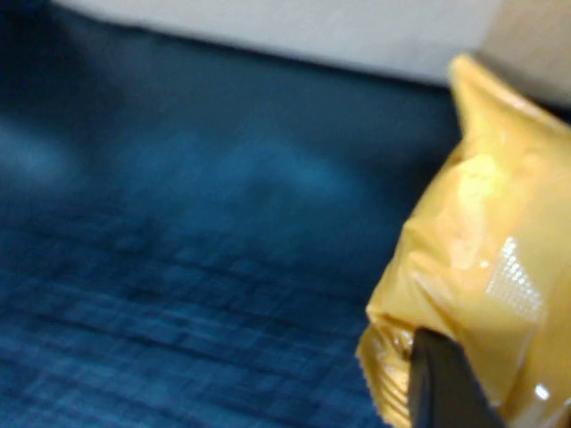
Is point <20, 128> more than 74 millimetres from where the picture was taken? yep
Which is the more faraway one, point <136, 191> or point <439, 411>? point <136, 191>
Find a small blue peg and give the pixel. not in frame
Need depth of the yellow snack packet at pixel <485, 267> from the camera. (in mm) 124
